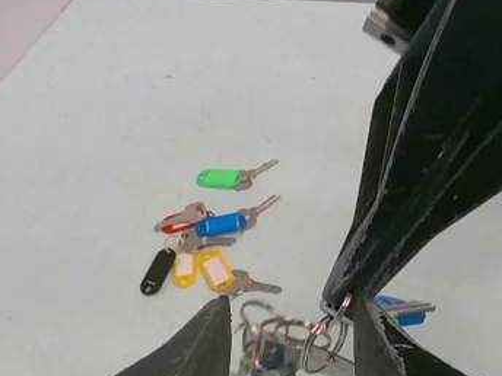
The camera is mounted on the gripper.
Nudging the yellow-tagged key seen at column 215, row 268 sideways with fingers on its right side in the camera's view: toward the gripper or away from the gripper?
away from the gripper
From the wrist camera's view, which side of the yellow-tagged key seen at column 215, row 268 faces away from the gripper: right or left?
left
